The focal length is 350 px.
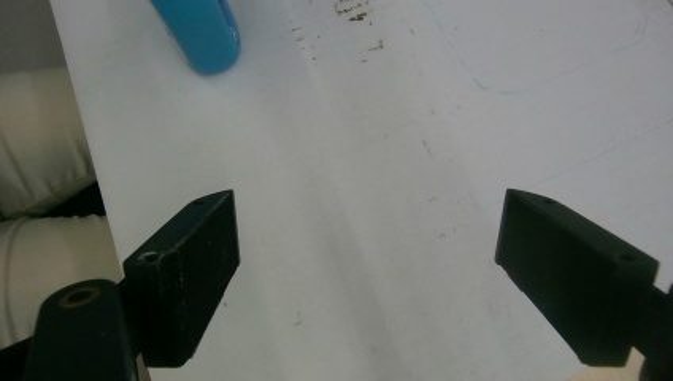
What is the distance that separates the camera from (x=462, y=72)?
11.06 inches

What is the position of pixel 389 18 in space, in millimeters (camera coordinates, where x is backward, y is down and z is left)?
(-293, -148, -47)

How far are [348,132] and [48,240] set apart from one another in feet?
1.176

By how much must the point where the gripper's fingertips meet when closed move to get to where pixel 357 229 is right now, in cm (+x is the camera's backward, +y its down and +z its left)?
(-13.4, 1.9, -0.7)

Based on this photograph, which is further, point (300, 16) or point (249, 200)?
point (300, 16)

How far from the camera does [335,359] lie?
22.4cm

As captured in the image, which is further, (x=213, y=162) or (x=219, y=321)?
(x=213, y=162)

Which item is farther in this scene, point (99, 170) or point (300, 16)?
point (300, 16)

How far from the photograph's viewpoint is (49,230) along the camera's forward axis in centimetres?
38.8

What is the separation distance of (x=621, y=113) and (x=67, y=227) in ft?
1.846

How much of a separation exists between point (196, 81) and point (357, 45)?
13.5 cm

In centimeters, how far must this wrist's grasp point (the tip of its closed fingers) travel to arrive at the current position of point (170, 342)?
6.4

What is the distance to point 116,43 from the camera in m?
0.282

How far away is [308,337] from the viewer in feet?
0.746

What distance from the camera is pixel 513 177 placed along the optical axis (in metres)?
0.259

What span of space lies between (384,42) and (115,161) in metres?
0.232

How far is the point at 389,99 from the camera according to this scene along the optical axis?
0.273 m

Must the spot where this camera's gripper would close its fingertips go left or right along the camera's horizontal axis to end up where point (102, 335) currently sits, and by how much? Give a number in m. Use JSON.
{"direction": "left", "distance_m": 0.046}

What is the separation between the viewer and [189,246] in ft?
0.239

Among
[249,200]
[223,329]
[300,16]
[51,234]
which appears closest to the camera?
[223,329]

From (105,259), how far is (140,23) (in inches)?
9.61

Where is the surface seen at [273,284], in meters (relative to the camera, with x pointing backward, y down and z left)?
(-0.235, 0.064, 0.042)

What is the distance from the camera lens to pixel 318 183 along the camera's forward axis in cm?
25.4

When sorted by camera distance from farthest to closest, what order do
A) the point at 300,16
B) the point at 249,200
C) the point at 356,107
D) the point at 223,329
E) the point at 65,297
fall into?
the point at 300,16 → the point at 356,107 → the point at 249,200 → the point at 223,329 → the point at 65,297

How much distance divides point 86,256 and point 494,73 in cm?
43.8

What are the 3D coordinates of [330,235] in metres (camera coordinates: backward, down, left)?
(-0.244, 0.031, 0.003)

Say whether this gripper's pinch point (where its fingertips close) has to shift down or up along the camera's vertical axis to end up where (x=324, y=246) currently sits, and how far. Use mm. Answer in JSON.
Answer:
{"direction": "down", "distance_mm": 31}
